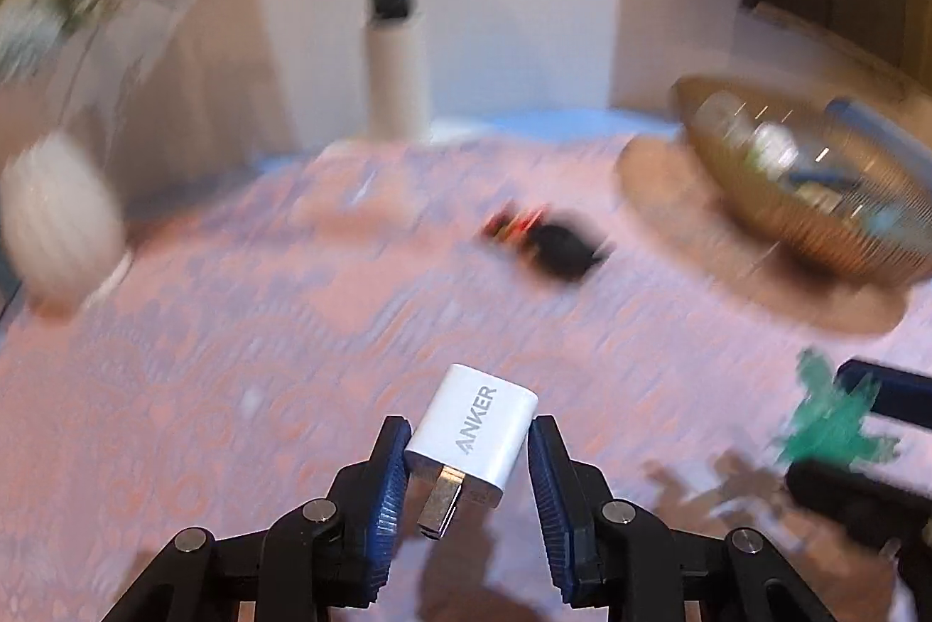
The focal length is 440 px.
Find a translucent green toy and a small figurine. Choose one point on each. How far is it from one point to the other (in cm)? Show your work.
Translucent green toy: at (827, 420), depth ~ 8.5 cm
Small figurine: at (555, 247), depth ~ 21.2 cm
Gap across the image ~ 8.2 cm
Depth gap = 21.2 - 8.5 = 12.7 cm
Straight-line distance = sqrt(gap across the image**2 + depth gap**2) = sqrt(8.2**2 + 12.7**2) = 15.1 cm
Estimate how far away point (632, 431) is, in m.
0.16
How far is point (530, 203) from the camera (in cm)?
26.5
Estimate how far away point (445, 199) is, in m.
0.25
